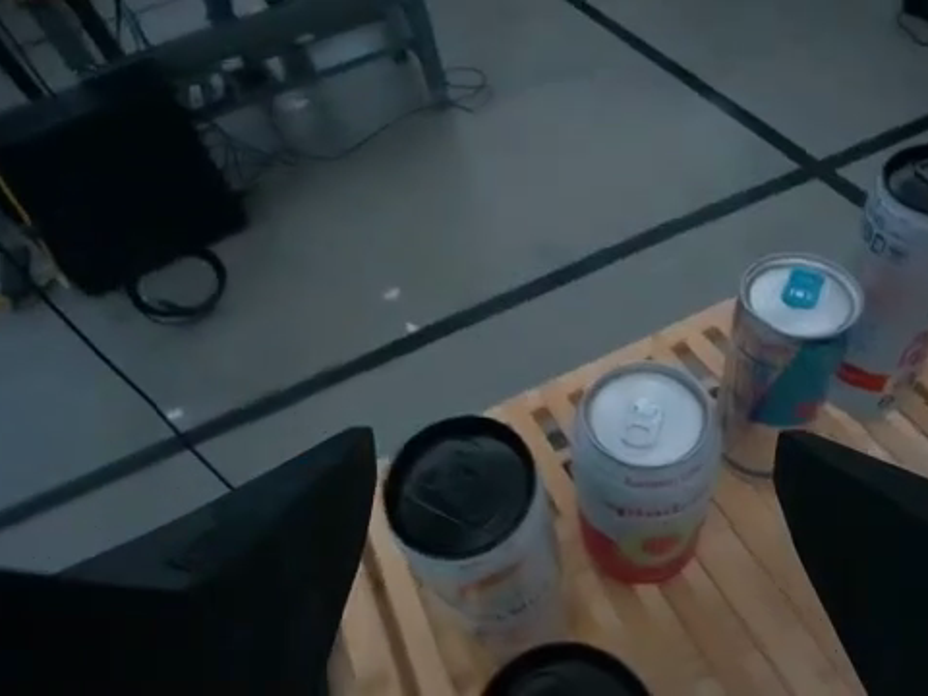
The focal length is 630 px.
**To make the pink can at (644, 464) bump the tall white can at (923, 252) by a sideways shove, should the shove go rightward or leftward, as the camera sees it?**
rightward

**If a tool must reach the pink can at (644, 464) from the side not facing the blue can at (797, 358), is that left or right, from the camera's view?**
left

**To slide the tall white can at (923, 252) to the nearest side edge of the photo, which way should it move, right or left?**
right

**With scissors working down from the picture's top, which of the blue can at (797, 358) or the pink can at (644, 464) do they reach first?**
the blue can

